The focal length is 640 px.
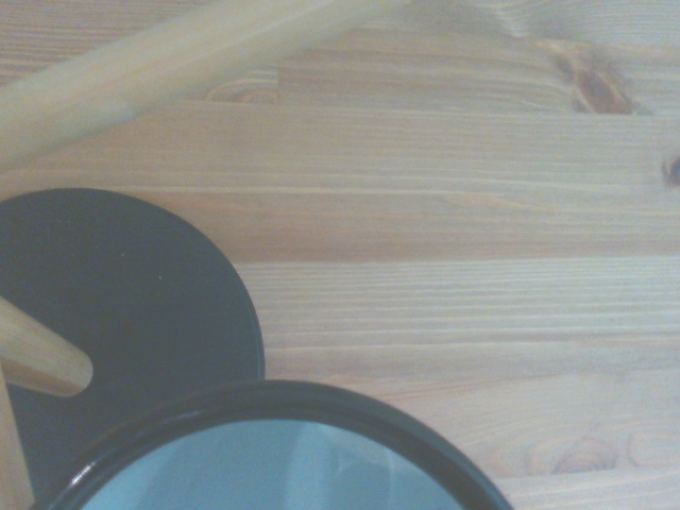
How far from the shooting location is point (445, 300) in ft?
1.04

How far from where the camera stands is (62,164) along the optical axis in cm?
29.8

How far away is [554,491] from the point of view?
305 mm

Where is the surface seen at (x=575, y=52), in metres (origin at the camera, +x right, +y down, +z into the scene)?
(0.134, -0.119, 0.366)

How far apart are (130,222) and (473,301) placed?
168 millimetres

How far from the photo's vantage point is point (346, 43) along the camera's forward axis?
0.34m

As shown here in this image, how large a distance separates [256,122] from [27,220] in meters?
0.12

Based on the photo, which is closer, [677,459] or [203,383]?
[203,383]

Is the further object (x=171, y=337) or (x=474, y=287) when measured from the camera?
(x=474, y=287)

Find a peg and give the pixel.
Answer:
(160, 65)

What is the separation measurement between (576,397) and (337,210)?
15.0cm

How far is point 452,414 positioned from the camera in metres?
0.30

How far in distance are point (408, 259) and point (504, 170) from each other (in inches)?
2.91

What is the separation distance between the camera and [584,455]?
31.2 centimetres

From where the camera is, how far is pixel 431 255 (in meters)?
0.32

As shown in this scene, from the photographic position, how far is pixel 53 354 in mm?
239

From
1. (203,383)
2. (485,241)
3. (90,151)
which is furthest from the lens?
(485,241)

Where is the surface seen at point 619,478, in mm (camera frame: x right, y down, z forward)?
(136, 105, 313)
